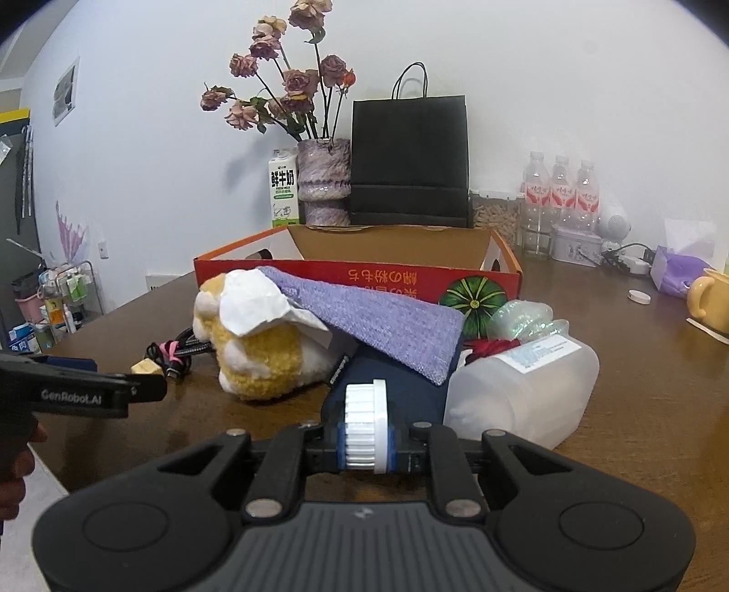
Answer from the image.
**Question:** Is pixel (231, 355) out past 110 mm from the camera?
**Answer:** yes

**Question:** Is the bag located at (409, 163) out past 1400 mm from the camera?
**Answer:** no

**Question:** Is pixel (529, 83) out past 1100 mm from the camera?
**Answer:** no

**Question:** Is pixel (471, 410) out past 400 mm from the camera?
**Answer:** no

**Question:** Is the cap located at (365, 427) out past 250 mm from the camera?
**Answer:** no

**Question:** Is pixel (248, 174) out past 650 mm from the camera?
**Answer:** yes

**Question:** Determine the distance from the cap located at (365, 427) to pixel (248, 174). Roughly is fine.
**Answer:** 997 mm

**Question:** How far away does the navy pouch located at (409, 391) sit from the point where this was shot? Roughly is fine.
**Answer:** 188 mm

